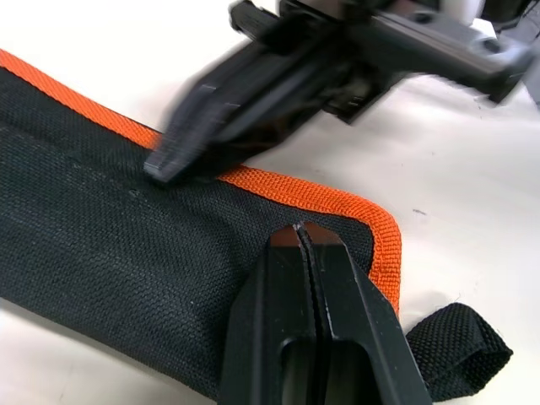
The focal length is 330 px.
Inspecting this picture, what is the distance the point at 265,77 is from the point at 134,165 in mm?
49

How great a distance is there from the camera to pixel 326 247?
77 millimetres

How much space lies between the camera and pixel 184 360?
0.077 metres

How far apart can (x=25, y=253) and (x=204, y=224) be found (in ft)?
0.149

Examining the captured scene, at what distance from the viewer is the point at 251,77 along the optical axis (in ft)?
0.325

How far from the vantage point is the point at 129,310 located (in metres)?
0.081

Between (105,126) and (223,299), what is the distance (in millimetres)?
74

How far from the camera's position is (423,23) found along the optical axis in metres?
0.092

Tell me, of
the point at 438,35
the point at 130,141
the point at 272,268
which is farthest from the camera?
the point at 130,141

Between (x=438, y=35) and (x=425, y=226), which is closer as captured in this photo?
(x=438, y=35)

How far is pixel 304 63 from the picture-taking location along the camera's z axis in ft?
0.337

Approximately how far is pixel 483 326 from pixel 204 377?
3.02 inches

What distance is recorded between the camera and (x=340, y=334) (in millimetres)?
57

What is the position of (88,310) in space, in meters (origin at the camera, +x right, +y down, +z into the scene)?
(-0.044, 0.027, 0.081)

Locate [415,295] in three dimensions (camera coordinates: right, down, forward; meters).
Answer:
(0.048, 0.031, 0.110)

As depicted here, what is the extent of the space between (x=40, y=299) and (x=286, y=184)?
7.8cm

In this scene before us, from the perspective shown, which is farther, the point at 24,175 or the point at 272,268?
the point at 24,175

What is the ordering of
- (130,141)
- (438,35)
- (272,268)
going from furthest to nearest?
1. (130,141)
2. (438,35)
3. (272,268)

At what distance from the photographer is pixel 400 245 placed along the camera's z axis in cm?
11.1

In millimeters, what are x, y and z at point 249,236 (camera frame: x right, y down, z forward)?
(-6, 11, 101)

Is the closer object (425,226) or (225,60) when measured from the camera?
(225,60)

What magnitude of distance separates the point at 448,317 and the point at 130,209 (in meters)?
0.096

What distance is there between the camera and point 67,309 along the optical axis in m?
0.080
